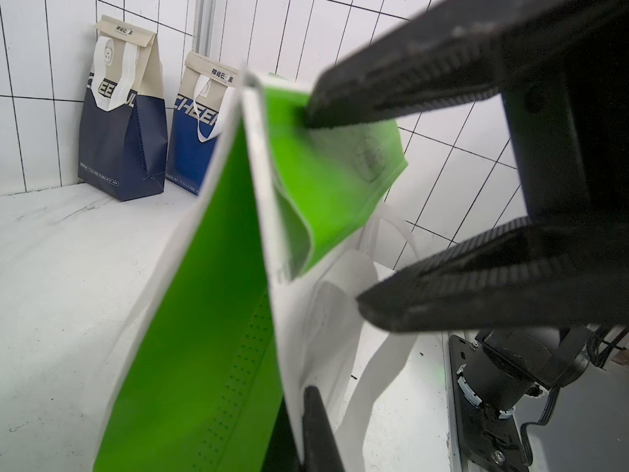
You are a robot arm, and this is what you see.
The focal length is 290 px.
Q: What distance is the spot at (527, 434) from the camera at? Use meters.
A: 0.372m
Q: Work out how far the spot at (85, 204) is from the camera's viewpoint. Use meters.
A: 0.453m
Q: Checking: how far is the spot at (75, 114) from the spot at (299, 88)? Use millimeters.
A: 645mm
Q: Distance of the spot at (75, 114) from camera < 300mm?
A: no
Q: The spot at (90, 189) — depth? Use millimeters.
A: 498mm
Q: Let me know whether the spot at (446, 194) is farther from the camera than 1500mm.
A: no
